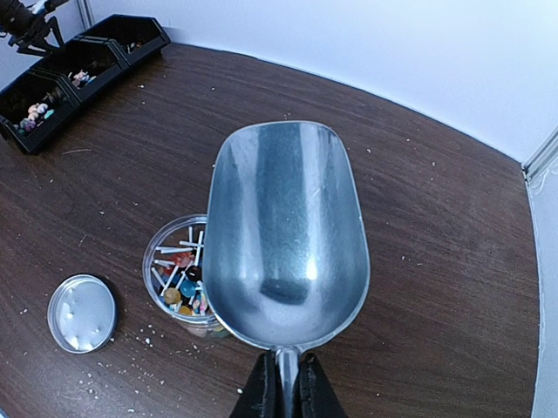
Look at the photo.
distance from camera to the surface at <343, 81> ... 0.529 metres
measured depth of the surface at <349, 196> ... 0.117 metres
range to the surface at <159, 105> ... 0.441 metres
viewer distance to the surface at <425, 28> ... 0.395 metres
lens-to-surface at <371, 284> distance ... 0.310 metres
